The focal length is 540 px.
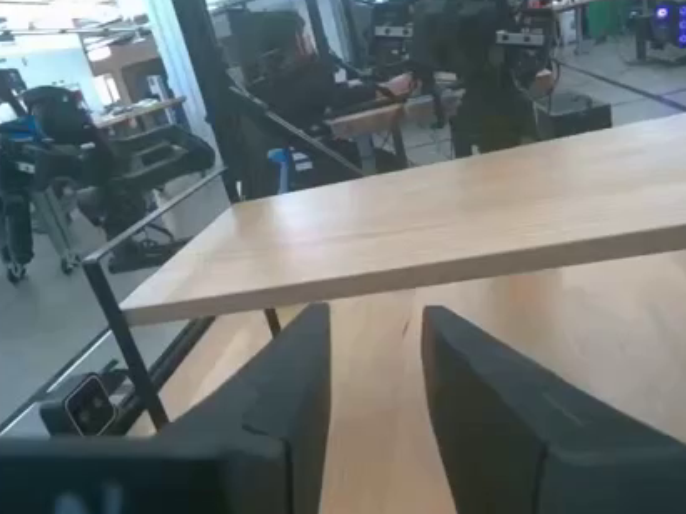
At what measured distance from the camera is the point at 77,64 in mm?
3262

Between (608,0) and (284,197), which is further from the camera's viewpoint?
(608,0)

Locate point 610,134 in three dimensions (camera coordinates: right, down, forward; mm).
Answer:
(186, -86, 385)

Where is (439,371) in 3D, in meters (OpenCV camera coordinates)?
(0.016, 0.019, 0.092)

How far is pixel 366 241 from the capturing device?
0.299m

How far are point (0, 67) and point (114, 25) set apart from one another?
0.725m

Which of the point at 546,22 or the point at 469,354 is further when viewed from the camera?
the point at 546,22

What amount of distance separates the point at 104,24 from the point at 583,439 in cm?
374.4

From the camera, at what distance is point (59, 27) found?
3.195 m

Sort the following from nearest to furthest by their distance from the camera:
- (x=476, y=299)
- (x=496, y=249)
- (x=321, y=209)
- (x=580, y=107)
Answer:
(x=496, y=249)
(x=321, y=209)
(x=476, y=299)
(x=580, y=107)

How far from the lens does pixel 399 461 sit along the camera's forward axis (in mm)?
344

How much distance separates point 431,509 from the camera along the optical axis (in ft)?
0.998

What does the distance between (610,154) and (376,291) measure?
0.186 m

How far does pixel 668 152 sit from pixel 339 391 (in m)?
0.277

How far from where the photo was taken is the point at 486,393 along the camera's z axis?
0.247 feet

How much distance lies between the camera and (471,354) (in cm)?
8.7

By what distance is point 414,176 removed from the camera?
0.408m

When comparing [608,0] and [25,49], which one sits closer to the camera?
[25,49]

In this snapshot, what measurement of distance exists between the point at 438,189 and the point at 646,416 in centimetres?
18.6

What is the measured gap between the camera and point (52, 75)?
3.303 meters

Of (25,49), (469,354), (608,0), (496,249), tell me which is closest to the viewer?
(469,354)

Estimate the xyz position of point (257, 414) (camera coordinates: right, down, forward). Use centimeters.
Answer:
(-1.0, 1.9, 6.5)

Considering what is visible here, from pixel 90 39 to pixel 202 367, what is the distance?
3375 millimetres
